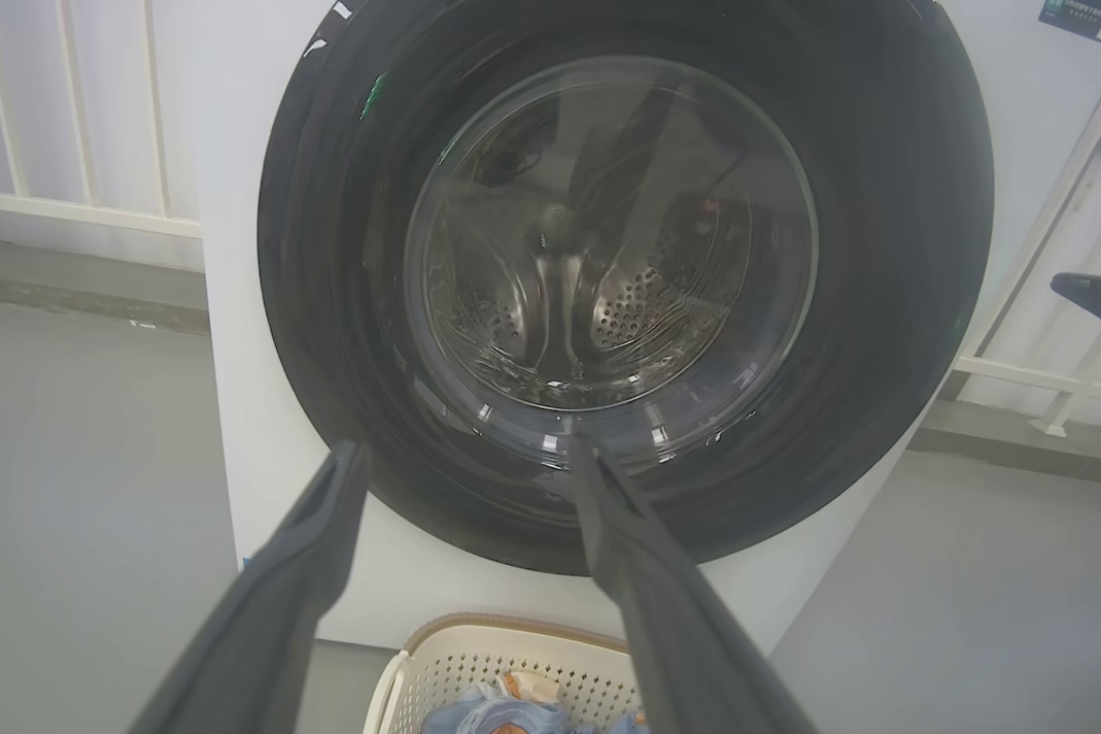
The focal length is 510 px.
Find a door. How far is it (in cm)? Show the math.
Position in the image: (318, 257)
Endpoints: (263, 287), (979, 287)
Size in the image = 979 - 263 = 716 px
Real size ≈ 45.9 cm
Depth = focal length · real size / size in the image = 510 · 45.9 / 716 = 32.7 cm
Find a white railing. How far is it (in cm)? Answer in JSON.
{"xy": [22, 198], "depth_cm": 114.1}
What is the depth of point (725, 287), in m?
0.389
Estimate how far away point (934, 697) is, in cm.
60.5
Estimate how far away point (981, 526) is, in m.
0.927
